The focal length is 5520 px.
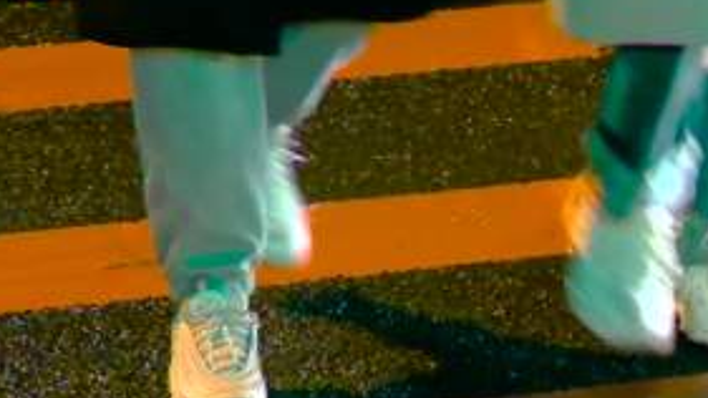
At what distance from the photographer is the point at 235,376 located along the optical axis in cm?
736

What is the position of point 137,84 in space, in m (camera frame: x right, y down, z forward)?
(-0.28, -0.15, 7.02)

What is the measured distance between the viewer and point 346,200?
356 inches

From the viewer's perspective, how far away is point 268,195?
24.2 ft

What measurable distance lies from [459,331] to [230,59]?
1.16m

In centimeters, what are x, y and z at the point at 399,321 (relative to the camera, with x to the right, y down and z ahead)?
(7, 18, 808)

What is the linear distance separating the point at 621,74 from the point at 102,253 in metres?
1.58

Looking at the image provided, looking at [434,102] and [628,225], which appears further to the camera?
[434,102]

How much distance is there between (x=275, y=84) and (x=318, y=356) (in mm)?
475

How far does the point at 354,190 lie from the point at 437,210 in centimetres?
24

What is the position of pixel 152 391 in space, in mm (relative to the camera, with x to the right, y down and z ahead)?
(-278, 266, 7618)

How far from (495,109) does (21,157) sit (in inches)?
35.6

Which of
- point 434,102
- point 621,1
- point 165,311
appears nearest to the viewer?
point 621,1

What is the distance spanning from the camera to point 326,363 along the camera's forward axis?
25.6ft

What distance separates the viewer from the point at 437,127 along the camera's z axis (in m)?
9.63

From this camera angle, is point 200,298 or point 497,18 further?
point 497,18

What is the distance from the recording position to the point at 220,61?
273 inches

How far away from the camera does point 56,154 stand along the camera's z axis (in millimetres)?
9390

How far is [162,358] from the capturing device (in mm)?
7817

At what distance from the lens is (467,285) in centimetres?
832

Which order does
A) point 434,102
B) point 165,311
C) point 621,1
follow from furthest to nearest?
point 434,102 > point 165,311 > point 621,1

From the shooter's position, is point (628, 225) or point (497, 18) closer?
point (628, 225)

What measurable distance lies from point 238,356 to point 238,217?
26 centimetres
